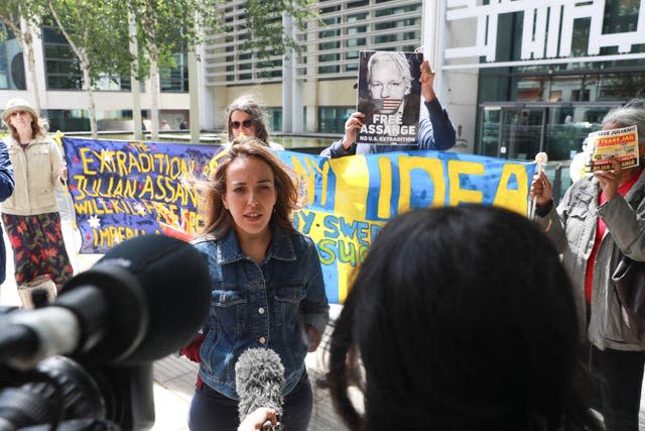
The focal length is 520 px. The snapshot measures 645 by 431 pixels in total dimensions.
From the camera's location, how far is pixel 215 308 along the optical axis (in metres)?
1.88

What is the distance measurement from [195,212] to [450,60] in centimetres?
833

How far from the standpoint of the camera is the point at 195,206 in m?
4.57

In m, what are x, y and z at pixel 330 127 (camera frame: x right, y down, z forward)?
(0.43, -5.00, 29.91)

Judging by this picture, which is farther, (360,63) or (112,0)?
(112,0)

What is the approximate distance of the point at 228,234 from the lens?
2.04 metres

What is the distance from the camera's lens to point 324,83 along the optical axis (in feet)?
95.6

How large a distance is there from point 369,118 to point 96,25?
14522 mm

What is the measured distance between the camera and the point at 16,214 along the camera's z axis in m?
4.69

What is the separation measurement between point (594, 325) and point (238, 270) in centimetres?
169

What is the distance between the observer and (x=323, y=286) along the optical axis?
216 cm

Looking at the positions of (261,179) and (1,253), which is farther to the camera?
(1,253)

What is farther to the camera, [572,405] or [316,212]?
[316,212]

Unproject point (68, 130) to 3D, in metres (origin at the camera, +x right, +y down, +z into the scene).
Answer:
(-18.16, -6.04, 37.44)

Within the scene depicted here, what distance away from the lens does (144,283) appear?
720 millimetres

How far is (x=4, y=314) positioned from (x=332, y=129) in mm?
29818

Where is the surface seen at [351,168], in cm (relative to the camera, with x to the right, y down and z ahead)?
(21, -35, 390)

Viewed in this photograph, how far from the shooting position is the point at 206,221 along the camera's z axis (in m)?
2.20

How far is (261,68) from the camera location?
31.4 metres

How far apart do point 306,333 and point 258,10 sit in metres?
16.8

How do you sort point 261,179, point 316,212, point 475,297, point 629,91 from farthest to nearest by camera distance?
point 629,91
point 316,212
point 261,179
point 475,297

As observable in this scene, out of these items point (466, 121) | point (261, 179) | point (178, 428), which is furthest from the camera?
point (466, 121)

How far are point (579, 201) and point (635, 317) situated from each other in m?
0.60
